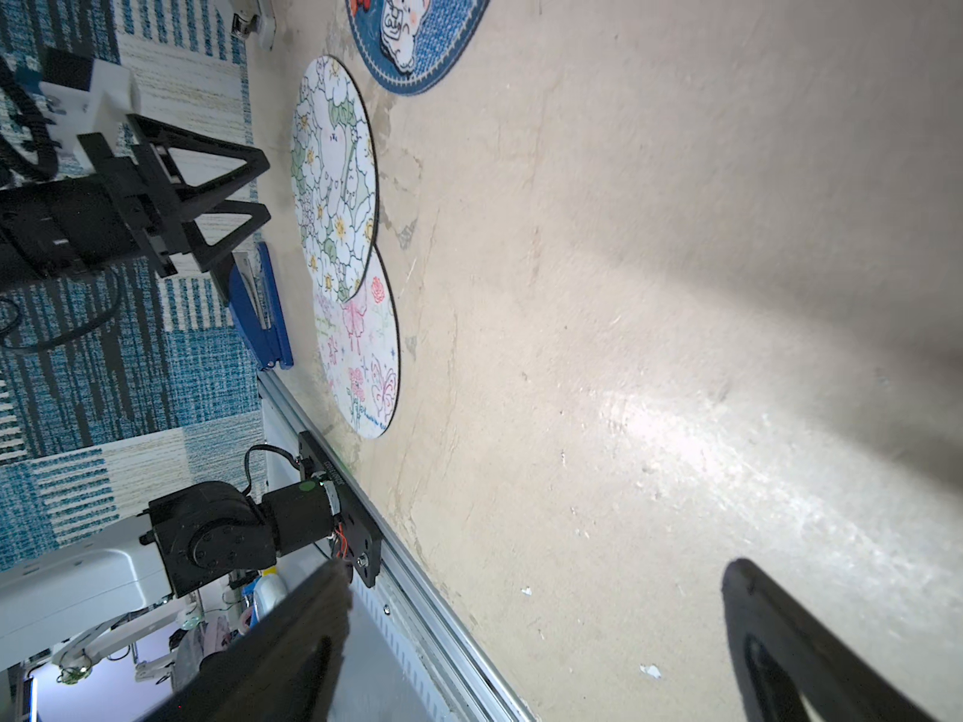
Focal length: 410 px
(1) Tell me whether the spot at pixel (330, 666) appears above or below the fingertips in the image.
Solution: The spot at pixel (330, 666) appears below the fingertips in the image.
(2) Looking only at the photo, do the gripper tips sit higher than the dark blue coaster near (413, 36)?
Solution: No.
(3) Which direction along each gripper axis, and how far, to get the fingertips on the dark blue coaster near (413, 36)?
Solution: The end effector reaches the dark blue coaster with its fingertips after moving 7.3 centimeters to the left, 13.8 centimeters up and 22.1 centimeters forward.
